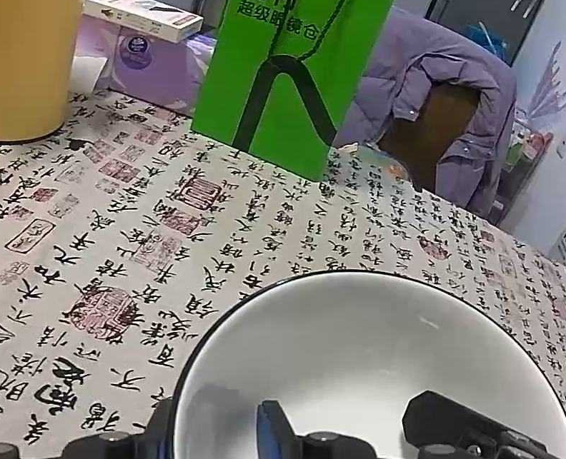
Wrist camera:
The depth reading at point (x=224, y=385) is 13.9 cm.
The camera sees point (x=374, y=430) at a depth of 16.5 cm.
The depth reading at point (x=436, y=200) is 77.1 cm.
